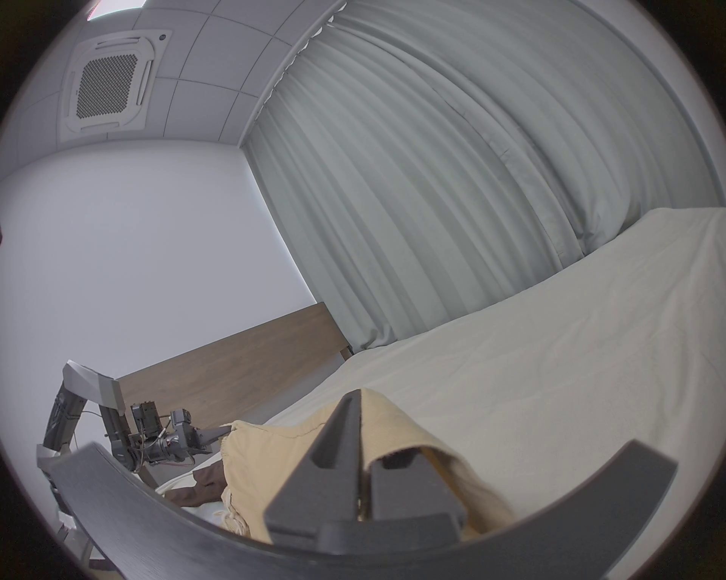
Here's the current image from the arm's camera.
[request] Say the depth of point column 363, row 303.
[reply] About 130.3cm.
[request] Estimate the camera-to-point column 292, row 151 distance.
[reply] I'd say 128.7cm.
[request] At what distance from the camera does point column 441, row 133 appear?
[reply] The depth is 75.9cm.
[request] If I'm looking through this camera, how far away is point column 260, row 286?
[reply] Point column 260, row 286 sits about 128.2cm away.
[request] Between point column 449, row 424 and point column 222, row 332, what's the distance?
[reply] The distance is about 119.0cm.
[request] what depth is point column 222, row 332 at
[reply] Roughly 98.3cm.
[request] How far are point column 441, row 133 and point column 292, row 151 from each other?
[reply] Straight line: 111.9cm.
